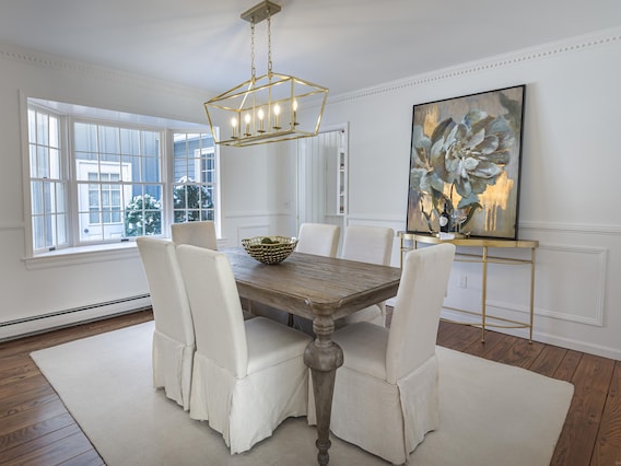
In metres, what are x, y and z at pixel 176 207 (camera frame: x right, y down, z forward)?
(-1.68, -0.32, 4.82)

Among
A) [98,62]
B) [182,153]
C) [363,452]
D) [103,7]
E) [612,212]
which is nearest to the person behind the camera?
[363,452]

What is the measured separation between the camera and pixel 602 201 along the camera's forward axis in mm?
3121

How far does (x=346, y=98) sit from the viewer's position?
15.6 ft

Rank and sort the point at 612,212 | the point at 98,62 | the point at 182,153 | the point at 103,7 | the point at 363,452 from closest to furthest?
the point at 363,452 → the point at 103,7 → the point at 612,212 → the point at 98,62 → the point at 182,153

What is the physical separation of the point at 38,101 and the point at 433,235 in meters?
3.96

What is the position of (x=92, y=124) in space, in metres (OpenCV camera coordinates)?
(-2.37, -1.18, 4.16)

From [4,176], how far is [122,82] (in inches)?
57.5

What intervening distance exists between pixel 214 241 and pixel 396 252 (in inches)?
79.6

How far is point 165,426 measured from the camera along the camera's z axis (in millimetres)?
2139

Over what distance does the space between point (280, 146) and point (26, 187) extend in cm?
323

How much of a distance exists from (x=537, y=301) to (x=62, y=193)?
4718 mm

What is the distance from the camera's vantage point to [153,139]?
4.70 meters

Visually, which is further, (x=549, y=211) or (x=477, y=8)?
(x=549, y=211)

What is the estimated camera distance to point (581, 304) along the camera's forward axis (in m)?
3.25

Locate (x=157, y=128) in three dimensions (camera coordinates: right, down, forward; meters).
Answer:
(-1.87, -1.28, 4.69)

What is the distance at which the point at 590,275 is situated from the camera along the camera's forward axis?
10.5 feet

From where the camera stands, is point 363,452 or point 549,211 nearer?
point 363,452

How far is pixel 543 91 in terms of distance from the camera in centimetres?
334

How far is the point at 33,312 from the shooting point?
3.51 m

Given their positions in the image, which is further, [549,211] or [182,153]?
[182,153]

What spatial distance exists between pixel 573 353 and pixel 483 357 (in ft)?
2.57

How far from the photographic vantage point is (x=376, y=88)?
4.45 metres
